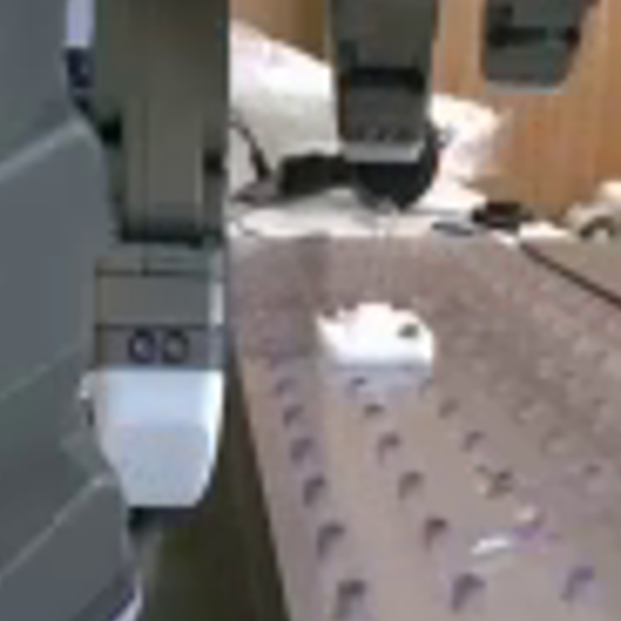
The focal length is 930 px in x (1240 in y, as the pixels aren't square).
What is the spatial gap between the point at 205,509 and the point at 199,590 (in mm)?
33

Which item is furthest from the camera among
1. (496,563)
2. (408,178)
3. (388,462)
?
(408,178)

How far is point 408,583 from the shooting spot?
18.8cm

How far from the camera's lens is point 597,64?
2.868 m

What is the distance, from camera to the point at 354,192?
121.4 centimetres

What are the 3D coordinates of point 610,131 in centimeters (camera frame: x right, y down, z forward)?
(93.7, -41.8, 290.3)

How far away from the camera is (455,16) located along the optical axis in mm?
2728

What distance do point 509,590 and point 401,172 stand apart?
987mm

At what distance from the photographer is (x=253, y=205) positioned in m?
1.204

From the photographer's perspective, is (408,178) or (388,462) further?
(408,178)

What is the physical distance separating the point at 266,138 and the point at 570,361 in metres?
0.951

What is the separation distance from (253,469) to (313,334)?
0.149 metres

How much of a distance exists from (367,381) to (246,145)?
98.9 centimetres

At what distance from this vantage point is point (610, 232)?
8.916 feet

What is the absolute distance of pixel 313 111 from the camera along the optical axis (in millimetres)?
1249

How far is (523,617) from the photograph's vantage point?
0.582 feet

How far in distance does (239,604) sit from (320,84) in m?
1.117

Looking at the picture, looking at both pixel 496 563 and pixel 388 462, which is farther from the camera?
pixel 388 462

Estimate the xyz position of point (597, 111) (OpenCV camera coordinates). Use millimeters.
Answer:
(888, -461, 2884)

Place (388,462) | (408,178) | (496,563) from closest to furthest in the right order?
(496,563), (388,462), (408,178)

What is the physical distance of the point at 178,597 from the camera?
0.168 meters

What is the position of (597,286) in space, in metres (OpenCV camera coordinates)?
(0.145, -0.009, 0.468)
